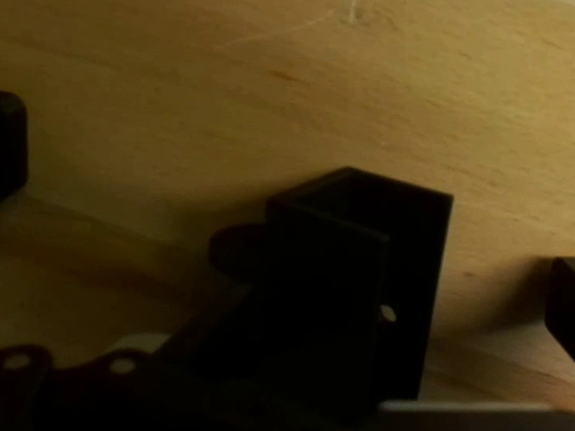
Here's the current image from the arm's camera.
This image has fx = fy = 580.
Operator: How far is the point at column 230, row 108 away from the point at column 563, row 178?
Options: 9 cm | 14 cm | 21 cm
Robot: 9 cm
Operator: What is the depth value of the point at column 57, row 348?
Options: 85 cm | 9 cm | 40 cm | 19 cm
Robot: 19 cm
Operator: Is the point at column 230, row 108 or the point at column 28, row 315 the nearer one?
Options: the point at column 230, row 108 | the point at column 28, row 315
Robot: the point at column 230, row 108
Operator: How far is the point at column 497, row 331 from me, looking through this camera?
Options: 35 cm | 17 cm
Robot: 17 cm
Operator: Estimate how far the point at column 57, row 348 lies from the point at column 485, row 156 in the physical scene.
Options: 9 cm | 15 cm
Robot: 15 cm
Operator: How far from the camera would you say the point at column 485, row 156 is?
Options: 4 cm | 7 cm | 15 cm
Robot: 15 cm
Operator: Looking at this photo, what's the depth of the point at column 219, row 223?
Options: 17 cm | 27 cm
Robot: 17 cm
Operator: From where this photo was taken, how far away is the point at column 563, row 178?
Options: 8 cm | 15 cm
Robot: 15 cm
